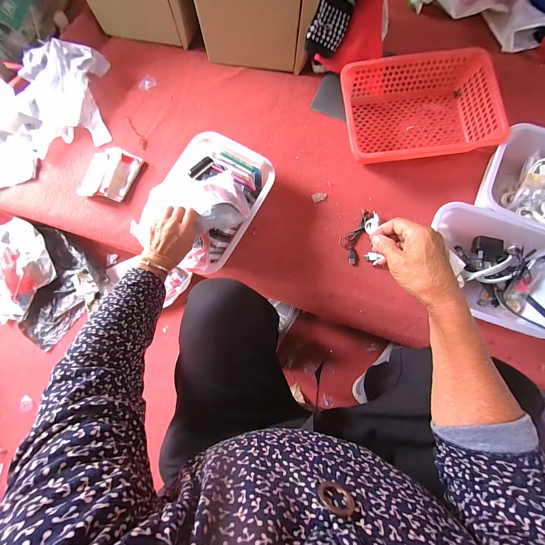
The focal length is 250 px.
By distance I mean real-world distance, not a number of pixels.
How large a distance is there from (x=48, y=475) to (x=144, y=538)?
8.9 cm

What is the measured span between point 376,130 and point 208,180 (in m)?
0.436

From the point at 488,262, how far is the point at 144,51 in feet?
3.427

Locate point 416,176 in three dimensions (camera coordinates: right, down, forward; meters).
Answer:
(0.350, -0.235, 0.609)

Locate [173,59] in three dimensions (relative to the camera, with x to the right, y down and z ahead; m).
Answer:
(-0.277, -0.594, 0.698)

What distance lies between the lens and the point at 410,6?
665 millimetres

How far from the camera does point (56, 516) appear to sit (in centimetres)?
15.2

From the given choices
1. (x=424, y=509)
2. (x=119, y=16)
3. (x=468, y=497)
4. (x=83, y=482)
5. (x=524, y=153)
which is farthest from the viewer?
(x=119, y=16)

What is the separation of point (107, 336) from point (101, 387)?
6.2cm

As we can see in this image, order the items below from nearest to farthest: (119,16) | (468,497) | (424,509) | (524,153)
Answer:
(424,509), (468,497), (524,153), (119,16)

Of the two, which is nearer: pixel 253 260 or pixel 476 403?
pixel 476 403

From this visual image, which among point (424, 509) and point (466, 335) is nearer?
point (424, 509)

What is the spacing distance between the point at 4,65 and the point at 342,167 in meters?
0.959

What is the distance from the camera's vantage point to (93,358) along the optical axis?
27.8 cm

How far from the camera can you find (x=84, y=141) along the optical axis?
667 millimetres

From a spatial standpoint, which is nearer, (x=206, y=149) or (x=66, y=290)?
(x=206, y=149)

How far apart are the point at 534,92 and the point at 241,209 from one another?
0.841 metres

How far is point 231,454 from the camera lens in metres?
0.240

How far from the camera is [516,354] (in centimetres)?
55.2

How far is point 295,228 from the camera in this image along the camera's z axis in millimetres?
607

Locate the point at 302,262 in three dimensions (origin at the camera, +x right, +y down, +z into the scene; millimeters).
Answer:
(73, -24, 597)

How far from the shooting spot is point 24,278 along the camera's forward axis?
29.53 inches

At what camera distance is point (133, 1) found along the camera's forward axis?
2.009 ft
